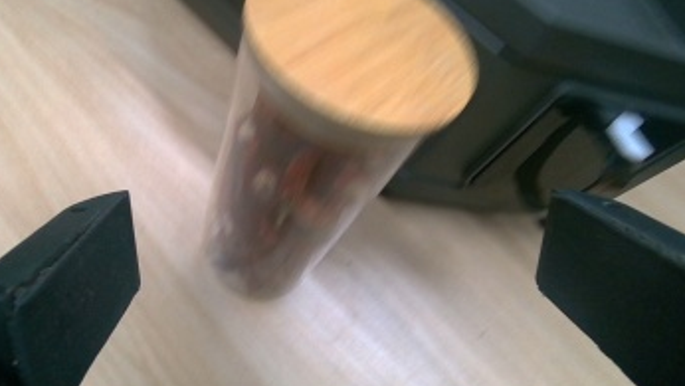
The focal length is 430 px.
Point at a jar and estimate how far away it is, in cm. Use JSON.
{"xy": [357, 78], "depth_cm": 12.1}
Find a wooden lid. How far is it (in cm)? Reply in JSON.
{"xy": [359, 44], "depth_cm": 12.8}
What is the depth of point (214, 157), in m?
0.268
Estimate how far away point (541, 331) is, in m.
0.264
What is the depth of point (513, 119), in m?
0.207
